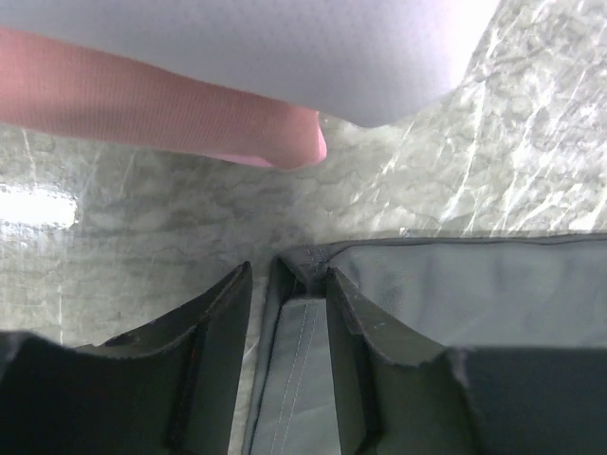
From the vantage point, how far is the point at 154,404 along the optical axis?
0.189 feet

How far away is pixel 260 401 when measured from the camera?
0.604 feet

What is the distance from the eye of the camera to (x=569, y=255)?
0.234 meters

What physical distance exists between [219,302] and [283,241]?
0.055 m

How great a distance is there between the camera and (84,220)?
0.121 metres

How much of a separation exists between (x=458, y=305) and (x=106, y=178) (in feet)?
0.626

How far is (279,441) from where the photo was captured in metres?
0.203

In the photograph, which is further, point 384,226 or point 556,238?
point 556,238

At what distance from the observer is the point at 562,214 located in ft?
0.718

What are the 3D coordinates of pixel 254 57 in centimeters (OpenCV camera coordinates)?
(-0.7, -2.5, 5.3)

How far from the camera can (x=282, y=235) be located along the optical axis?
15.2 cm

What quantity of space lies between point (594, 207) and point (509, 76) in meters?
0.123

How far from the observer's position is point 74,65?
0.207 ft

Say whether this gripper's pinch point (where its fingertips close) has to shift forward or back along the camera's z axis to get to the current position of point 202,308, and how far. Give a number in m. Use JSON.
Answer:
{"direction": "back", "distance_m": 0.052}

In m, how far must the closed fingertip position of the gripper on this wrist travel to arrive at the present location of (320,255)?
0.020

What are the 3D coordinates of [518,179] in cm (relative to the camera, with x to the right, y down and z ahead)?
(11.3, -2.6, 19.2)

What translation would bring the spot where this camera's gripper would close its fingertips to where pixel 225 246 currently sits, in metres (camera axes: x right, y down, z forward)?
(-0.024, -0.011, -0.005)

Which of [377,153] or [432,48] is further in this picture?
[377,153]

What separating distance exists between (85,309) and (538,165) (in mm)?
221

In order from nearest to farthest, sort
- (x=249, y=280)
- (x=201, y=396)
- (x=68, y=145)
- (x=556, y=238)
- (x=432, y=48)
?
(x=432, y=48), (x=201, y=396), (x=68, y=145), (x=249, y=280), (x=556, y=238)

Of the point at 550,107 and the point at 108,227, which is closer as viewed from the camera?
the point at 108,227

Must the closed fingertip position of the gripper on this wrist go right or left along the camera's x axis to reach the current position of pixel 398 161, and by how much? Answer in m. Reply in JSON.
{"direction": "right", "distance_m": 0.047}

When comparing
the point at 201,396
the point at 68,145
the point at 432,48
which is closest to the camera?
the point at 432,48

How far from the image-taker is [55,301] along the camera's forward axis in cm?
12.8

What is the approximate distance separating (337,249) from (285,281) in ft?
0.087

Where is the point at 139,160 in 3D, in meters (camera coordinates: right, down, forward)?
(-0.053, -0.023, 0.120)

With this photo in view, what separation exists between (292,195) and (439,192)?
0.075 m
